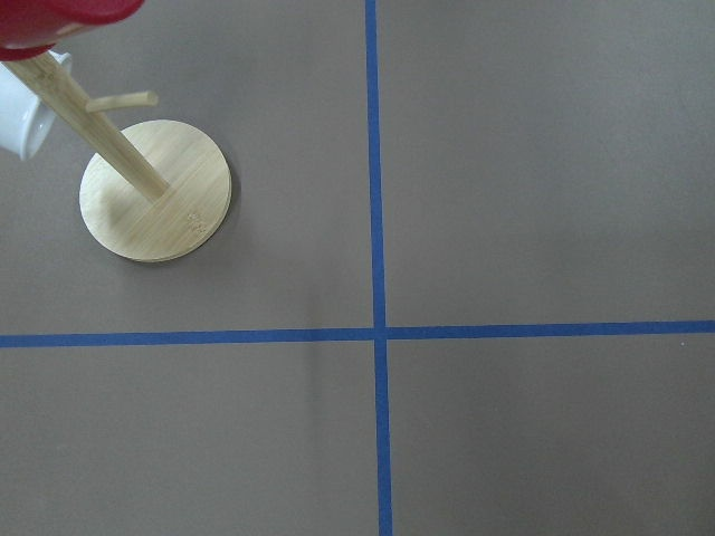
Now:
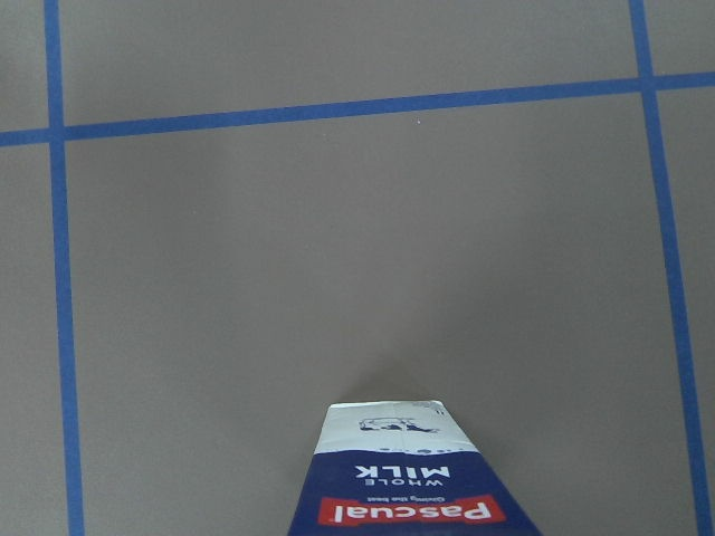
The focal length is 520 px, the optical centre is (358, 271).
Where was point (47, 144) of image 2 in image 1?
[372, 340]
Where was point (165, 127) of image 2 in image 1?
[471, 334]
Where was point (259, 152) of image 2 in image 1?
[550, 360]
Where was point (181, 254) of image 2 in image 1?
[484, 445]
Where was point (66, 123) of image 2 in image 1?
[387, 325]
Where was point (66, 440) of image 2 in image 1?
out of view
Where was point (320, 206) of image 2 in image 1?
[602, 410]
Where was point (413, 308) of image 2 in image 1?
[687, 508]
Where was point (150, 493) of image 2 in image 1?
out of view
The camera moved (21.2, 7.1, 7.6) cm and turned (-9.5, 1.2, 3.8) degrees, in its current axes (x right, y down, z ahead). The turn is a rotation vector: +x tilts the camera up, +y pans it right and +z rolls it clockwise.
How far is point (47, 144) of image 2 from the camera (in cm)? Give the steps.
In image 1: (372, 340)
Lens distortion: small
Without the rotation = (372, 340) rotated by (9.5, -1.2, -3.8) degrees = (363, 253)
Shift in x = 363 - 47 = 316 px
Pixels from centre = 363 - 358 = 5 px
Depth = (focal length × move right - pixels from centre × move ahead) / shift = (520 × 21.2 - 5 × 7.6) / 316 = (11024 - 38) / 316 = 10986 / 316 = 34.8 cm
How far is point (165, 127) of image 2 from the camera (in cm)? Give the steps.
In image 1: (471, 334)
Lens distortion: small
Without the rotation = (471, 334) rotated by (9.5, -1.2, -3.8) degrees = (460, 240)
Shift in x = 460 - 165 = 295 px
Pixels from centre = 460 - 358 = 102 px
Depth = (focal length × move right - pixels from centre × move ahead) / shift = (520 × 21.2 - 102 × 7.6) / 295 = (11024 - 775.2) / 295 = 10248.8 / 295 = 34.7 cm
